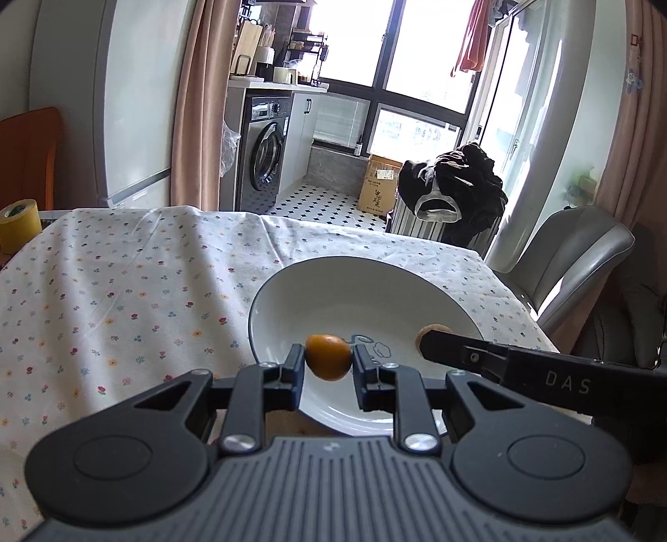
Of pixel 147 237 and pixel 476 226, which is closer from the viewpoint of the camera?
pixel 147 237

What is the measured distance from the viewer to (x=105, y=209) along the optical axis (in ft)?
1.26

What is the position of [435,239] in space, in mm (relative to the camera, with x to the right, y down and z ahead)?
(439, -163, 1237)

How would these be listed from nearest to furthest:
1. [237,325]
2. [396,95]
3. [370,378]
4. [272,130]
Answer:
1. [370,378]
2. [237,325]
3. [272,130]
4. [396,95]

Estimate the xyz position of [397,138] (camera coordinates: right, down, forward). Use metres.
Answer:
(0.603, -1.240, 2.507)

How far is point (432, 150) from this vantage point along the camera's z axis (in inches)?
97.45

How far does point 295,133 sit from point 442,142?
1283 mm

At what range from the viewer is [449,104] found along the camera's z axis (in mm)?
2186

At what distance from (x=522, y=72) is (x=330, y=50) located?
1669 mm

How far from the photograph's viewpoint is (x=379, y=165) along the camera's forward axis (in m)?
2.28

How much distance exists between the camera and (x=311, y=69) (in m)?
2.19

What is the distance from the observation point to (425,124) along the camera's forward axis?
236.4 cm

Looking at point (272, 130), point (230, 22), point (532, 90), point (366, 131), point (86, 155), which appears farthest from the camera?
point (366, 131)

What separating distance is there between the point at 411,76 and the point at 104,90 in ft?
7.80

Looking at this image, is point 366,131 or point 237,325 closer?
point 237,325

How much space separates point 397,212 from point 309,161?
5.519 feet

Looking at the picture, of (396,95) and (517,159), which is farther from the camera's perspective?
(396,95)

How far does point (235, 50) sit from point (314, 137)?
149.5 cm

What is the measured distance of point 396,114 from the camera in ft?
7.85

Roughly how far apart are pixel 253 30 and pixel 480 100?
177.0 cm

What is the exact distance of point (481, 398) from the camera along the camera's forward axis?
7.8cm

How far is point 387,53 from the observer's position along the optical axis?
6.807 feet

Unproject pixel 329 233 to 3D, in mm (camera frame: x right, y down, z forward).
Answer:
(-1, -65, 447)
